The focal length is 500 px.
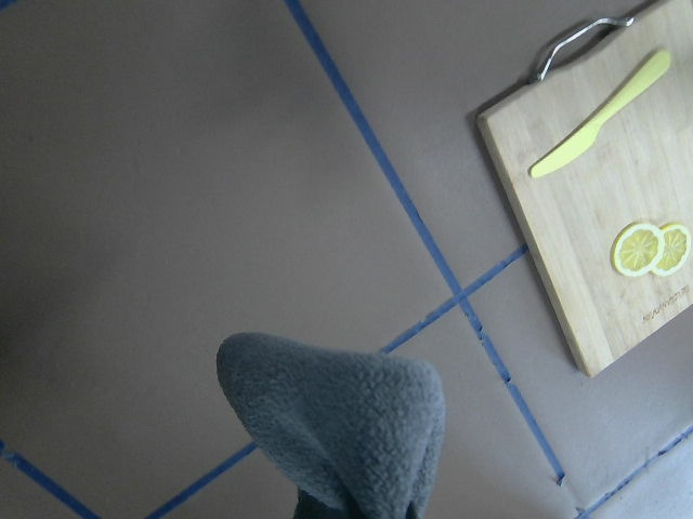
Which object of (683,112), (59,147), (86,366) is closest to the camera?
(59,147)

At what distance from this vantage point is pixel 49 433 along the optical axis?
0.415 meters

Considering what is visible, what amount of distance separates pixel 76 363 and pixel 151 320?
0.220 ft

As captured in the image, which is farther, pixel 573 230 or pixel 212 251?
pixel 573 230

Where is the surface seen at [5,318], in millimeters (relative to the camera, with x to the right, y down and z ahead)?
(-258, 43, 380)

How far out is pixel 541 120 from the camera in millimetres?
451

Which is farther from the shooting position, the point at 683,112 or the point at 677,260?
the point at 677,260

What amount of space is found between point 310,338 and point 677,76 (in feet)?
1.414

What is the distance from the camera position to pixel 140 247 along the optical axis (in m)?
0.395

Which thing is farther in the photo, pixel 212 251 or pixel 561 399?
pixel 561 399

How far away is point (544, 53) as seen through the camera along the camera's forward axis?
17.77 inches

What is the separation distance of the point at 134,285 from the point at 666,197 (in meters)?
0.521

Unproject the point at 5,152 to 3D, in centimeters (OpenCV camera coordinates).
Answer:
(-23.8, -7.7, 35.0)

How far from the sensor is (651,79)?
470 mm

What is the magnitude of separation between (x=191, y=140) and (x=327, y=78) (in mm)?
118

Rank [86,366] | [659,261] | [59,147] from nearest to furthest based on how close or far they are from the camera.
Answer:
[59,147], [86,366], [659,261]

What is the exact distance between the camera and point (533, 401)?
22.41 inches

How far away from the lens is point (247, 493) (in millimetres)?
489

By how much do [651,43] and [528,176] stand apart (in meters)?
0.167

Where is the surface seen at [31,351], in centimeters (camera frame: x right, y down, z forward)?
(-24.6, 7.0, 39.3)

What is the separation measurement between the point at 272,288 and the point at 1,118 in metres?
0.231

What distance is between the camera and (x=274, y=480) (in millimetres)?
494

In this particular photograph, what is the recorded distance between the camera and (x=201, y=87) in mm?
376
